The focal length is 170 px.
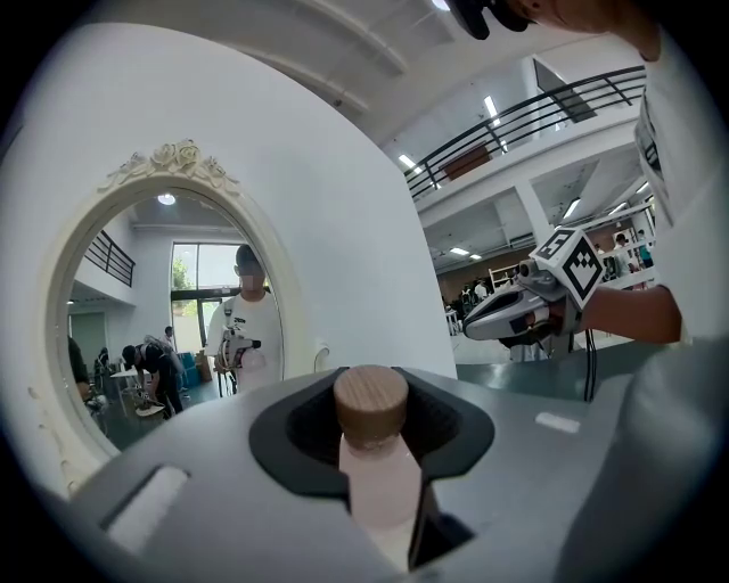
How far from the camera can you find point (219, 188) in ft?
0.81

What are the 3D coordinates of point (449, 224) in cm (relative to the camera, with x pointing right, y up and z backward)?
(152.9, 119.1, -285.6)

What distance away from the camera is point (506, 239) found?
4029 millimetres

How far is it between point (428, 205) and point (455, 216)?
466 mm

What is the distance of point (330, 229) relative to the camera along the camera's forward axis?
470mm

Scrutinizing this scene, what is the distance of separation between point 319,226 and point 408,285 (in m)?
0.42

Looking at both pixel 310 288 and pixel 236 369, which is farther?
pixel 310 288

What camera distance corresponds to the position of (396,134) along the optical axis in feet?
10.62

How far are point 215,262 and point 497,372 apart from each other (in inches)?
114.96

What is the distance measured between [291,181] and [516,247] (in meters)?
6.33

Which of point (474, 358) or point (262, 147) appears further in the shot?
point (474, 358)

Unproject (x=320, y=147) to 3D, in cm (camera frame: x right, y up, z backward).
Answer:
(-16.6, 52.5, -51.5)

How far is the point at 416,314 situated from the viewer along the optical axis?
26.82 inches

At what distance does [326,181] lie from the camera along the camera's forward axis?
1.630 feet

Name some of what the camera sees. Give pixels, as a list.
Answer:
- small container [376,457]

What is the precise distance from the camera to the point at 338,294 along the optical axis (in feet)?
1.45

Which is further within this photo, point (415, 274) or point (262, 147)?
point (415, 274)

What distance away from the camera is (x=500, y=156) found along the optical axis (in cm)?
161.7
